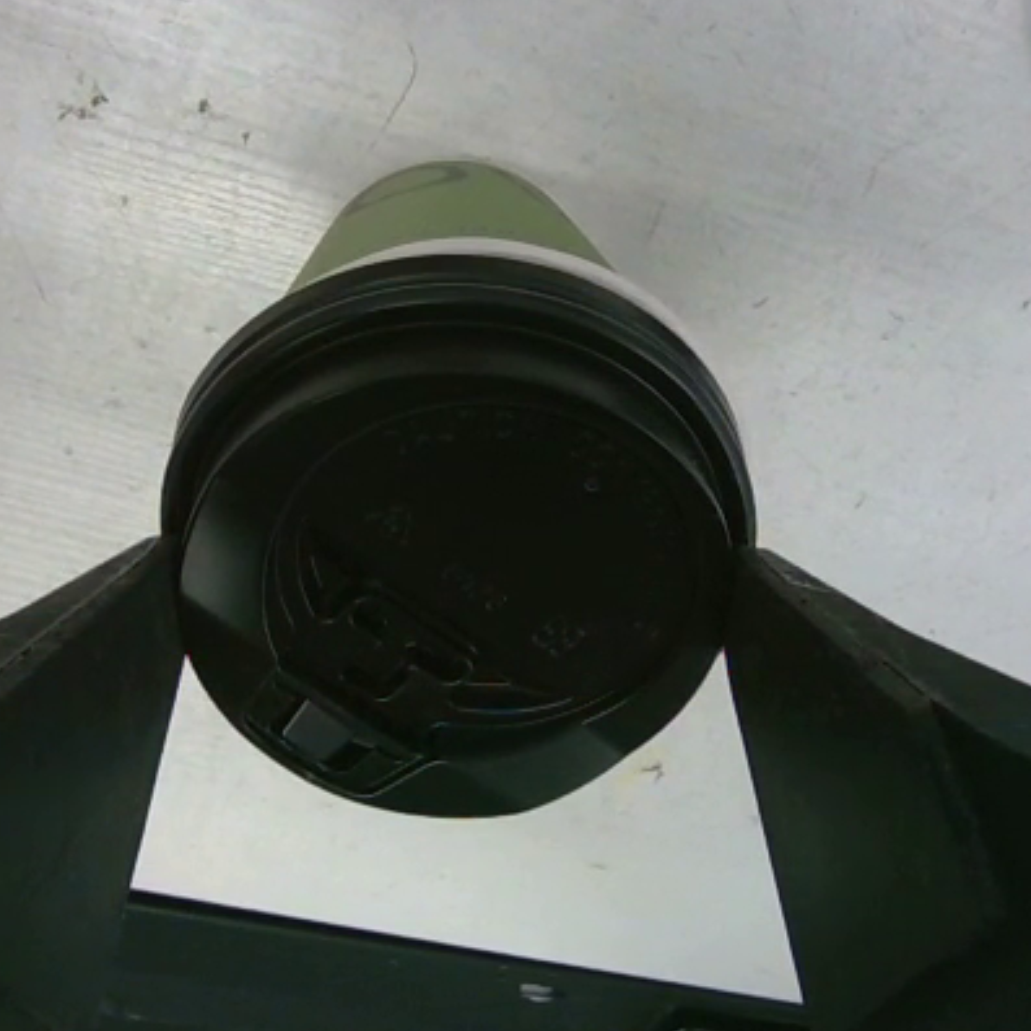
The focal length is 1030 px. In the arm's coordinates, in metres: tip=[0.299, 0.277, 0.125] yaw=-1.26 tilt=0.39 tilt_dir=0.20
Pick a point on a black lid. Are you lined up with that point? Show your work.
Black lid: at (458, 481)
Spot straight below the gripper: (452, 566)
Offset right in the image ≈ 0.001 m
Offset up in the image ≈ 0.019 m
Image right, in the arm's axes = (cos(yaw), sin(yaw)) = (cos(-1.26), sin(-1.26)) = (0.306, -0.952)
Image up, in the arm's axes = (-sin(yaw), cos(yaw)) = (0.952, 0.306)
Move = offset right × image right + offset up × image up = 0.001 × (0.306, -0.952) + 0.019 × (0.952, 0.306) = (0.018, 0.005) m
Target = tip + move = (0.299, 0.277) + (0.018, 0.005) = (0.317, 0.282) m
Length of the move = √(0.018² + 0.005²) = 0.019 m
Lined up (within 0.02 m)? 0.019 < 0.02, so yes
